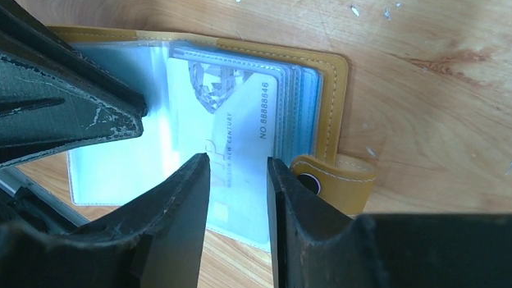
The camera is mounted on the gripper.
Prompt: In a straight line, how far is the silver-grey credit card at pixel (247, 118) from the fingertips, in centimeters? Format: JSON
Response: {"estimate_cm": 1.9}

